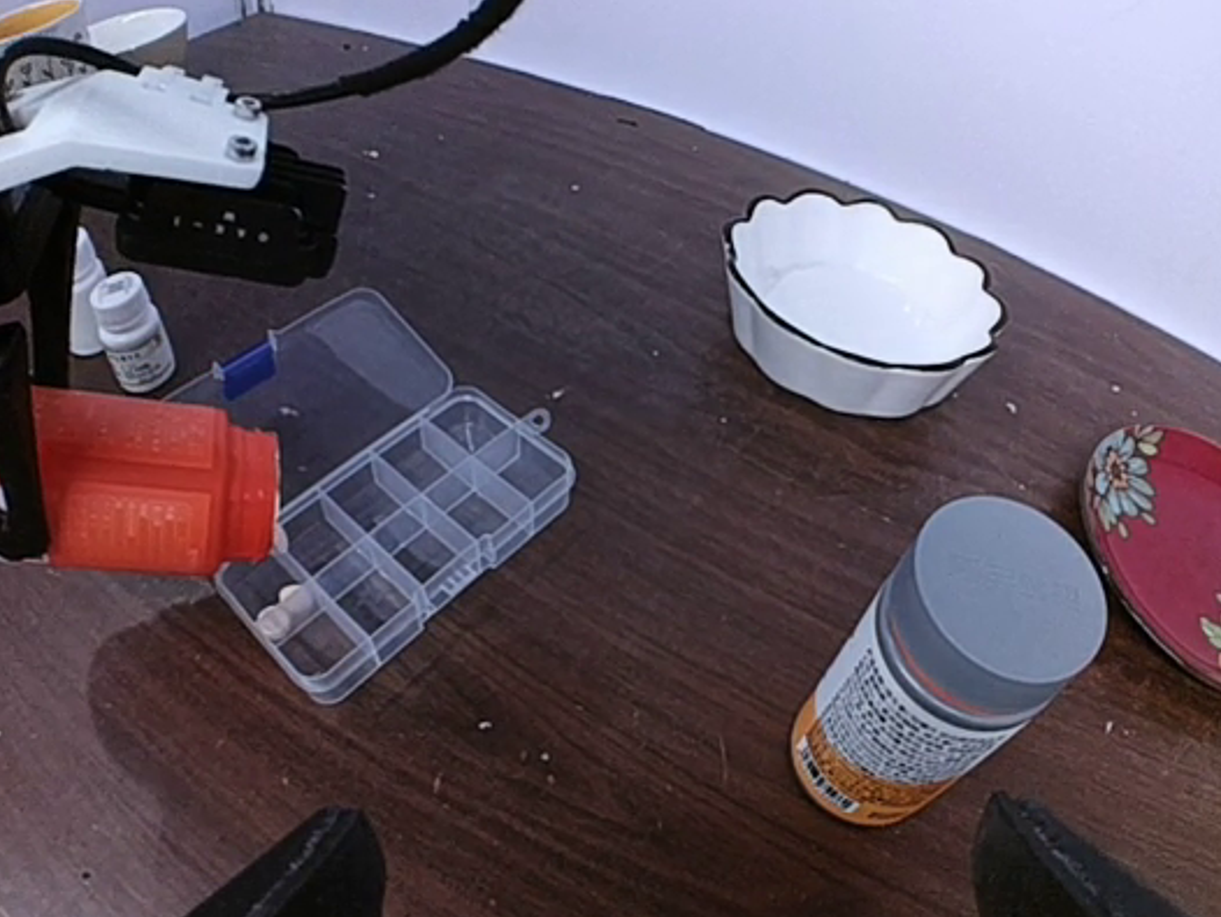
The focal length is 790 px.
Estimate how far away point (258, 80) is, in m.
0.548
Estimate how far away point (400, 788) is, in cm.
21.6
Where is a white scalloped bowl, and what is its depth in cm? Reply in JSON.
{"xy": [864, 314], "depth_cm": 39.8}
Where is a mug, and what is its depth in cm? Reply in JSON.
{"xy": [59, 17], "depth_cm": 34.2}
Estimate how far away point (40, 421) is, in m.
0.171
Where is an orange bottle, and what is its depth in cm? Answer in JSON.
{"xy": [156, 486], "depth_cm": 18.7}
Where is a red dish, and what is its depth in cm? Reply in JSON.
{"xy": [1208, 558], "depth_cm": 31.4}
